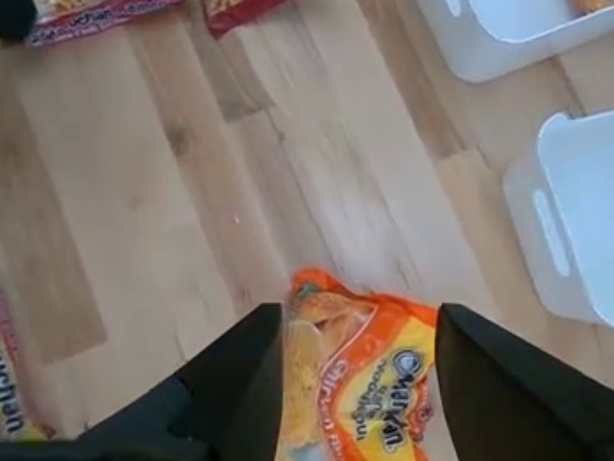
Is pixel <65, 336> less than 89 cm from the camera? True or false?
true
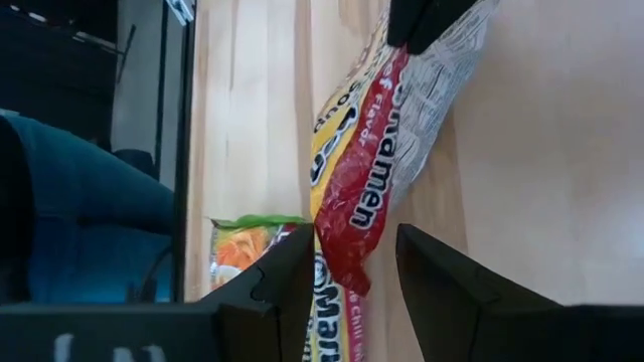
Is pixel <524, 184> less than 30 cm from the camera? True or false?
true
